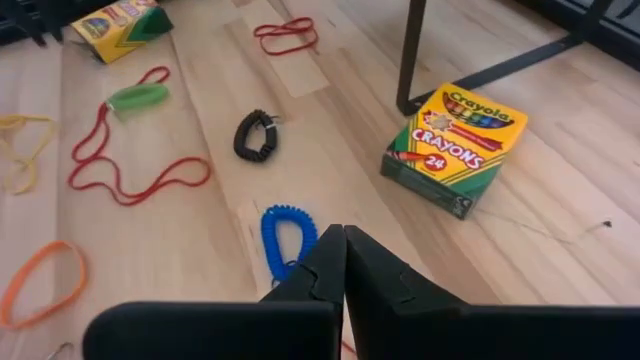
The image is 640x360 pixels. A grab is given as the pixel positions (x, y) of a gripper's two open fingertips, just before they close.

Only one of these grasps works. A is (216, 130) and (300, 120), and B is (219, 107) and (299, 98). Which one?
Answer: A

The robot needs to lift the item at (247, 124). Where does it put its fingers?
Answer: [[225, 139], [289, 134]]

